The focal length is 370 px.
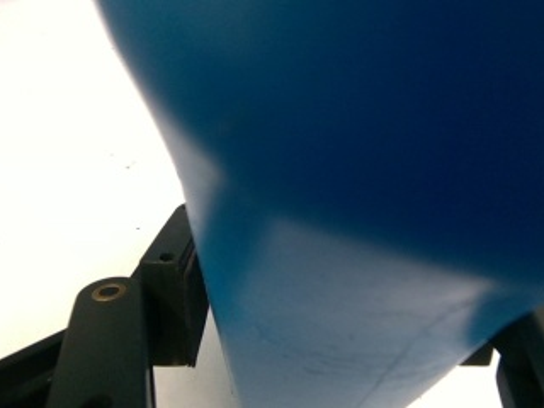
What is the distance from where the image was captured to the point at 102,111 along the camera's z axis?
239 mm

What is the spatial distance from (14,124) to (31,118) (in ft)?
0.034

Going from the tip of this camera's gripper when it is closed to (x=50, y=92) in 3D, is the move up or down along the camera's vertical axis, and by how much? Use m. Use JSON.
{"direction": "up", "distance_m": 0.082}

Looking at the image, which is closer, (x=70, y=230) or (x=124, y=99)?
(x=70, y=230)

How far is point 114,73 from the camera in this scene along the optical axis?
0.857ft

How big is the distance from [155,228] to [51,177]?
0.235 ft

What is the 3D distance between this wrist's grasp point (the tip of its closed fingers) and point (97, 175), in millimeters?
146

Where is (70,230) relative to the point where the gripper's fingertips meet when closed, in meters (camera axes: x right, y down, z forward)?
(-0.112, 0.007, 0.076)

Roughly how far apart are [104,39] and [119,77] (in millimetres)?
52

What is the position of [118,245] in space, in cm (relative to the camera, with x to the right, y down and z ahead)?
(-7.7, 2.1, 18.4)

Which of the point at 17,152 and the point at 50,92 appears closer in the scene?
the point at 17,152

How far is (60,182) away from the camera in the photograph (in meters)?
0.205

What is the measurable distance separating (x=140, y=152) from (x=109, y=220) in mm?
48

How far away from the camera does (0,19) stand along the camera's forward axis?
29.5 centimetres

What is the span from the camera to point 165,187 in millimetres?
206

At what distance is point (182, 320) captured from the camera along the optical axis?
7.8 centimetres

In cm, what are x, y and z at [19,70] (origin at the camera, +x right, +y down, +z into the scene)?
(-17.9, -9.5, 25.9)

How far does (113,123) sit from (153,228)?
87 mm

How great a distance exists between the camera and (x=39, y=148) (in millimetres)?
218

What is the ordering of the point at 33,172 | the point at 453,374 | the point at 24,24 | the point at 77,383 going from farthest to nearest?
the point at 24,24 → the point at 33,172 → the point at 453,374 → the point at 77,383

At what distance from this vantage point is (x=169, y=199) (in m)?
0.201

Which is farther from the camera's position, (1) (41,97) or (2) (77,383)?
(1) (41,97)

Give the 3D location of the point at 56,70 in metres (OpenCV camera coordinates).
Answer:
(-0.153, -0.095, 0.261)

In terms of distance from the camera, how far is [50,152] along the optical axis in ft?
0.712

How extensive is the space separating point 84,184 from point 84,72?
0.105 meters

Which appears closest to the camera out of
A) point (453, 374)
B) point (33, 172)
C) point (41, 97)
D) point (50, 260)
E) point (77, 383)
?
point (77, 383)

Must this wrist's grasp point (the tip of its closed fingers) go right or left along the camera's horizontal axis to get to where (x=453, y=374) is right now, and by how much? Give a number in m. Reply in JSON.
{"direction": "right", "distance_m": 0.068}
